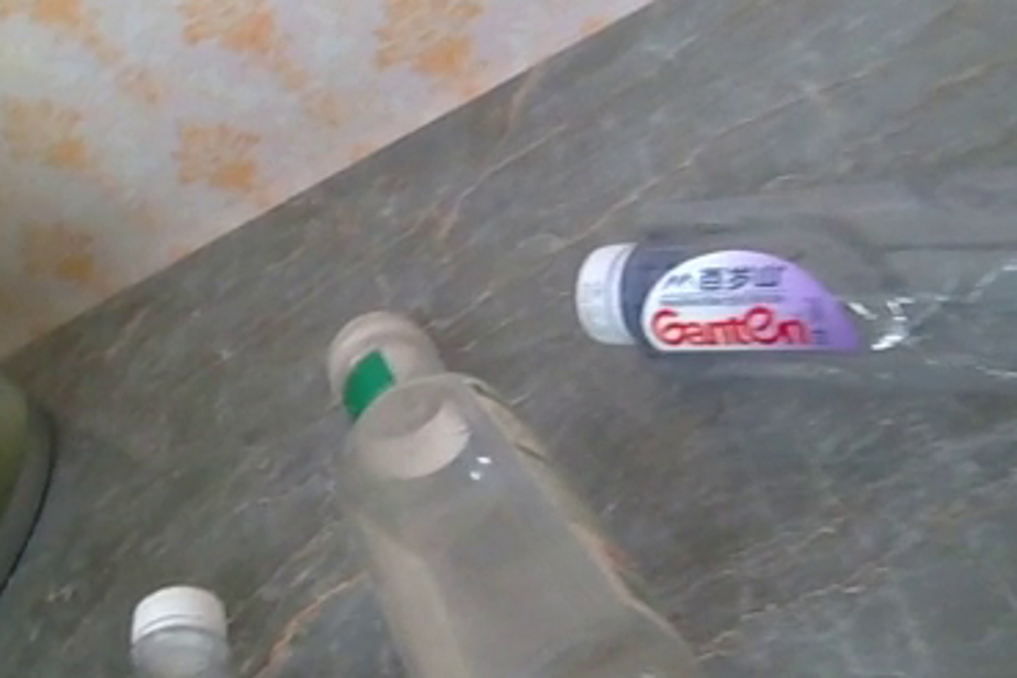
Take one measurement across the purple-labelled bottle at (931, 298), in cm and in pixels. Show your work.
True span ≈ 5.1 cm
Edge pixels: (931, 186), (931, 387)
Span in the image = 387 - 186 = 201 px
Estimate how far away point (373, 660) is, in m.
0.369
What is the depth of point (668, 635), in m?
0.258
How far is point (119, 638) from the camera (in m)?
0.467
